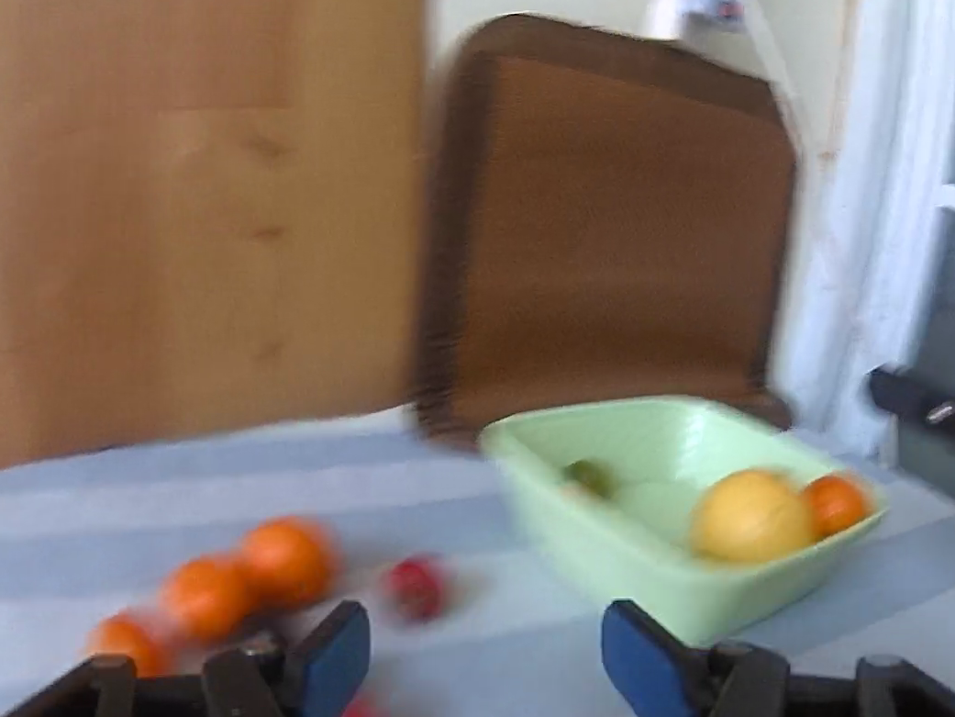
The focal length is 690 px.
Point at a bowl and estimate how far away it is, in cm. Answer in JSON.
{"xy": [746, 578], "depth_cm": 24.9}
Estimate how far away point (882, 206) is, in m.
0.595
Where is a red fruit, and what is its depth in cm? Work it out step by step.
Position in the image: (417, 586)
Opposite edges: (403, 560), (432, 618)
Apparent size = √((432 − 403)² + (618 − 560)²) = 65 px
Physical size ≈ 2.8 cm
Depth = focal length × physical size / apparent size = 690 × 2.8 / 65 = 29.7 cm
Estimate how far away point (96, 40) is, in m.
0.305
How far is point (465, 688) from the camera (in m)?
0.255
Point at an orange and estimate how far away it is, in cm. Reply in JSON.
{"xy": [835, 503], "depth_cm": 32.4}
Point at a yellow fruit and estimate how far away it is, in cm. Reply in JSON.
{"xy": [752, 528], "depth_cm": 30.3}
